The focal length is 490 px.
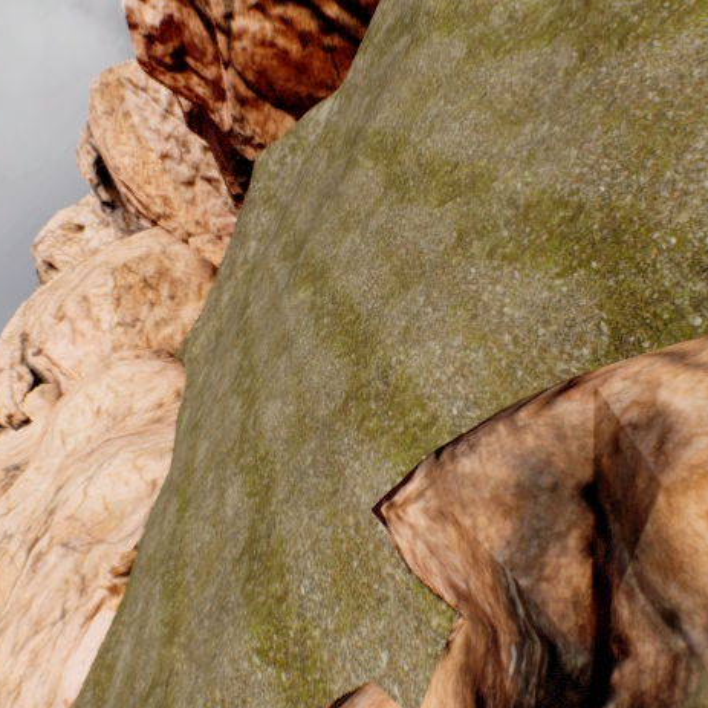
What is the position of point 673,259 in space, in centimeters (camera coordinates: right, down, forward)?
(299, -89, 429)

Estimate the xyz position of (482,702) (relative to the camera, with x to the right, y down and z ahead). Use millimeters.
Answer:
(1084, 2888, 4139)

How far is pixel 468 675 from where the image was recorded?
4491mm

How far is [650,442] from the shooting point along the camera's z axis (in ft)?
9.95

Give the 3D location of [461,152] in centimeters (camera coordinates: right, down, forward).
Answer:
(186, -348, 812)

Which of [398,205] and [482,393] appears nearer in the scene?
[482,393]

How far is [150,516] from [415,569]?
13330 mm

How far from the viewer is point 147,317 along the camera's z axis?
1329 inches

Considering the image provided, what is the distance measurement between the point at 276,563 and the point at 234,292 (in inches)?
786

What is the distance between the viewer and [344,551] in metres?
6.25

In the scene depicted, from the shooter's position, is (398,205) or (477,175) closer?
(477,175)

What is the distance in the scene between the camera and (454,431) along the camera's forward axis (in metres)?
5.88

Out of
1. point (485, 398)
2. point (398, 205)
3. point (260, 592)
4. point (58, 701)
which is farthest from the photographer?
point (58, 701)

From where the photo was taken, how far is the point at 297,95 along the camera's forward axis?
81.2 ft

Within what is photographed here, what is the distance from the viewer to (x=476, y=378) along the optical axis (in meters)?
5.96

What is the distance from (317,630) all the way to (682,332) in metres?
5.30

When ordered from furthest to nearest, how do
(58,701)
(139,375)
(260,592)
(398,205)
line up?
(139,375) → (58,701) → (398,205) → (260,592)

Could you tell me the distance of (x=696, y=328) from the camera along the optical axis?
12.8 feet

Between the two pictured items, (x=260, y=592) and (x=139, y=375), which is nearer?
(x=260, y=592)

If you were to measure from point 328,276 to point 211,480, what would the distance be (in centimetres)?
519

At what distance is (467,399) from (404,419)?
38.0 inches

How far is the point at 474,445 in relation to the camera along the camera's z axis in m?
4.76

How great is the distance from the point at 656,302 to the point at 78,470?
21.2 m
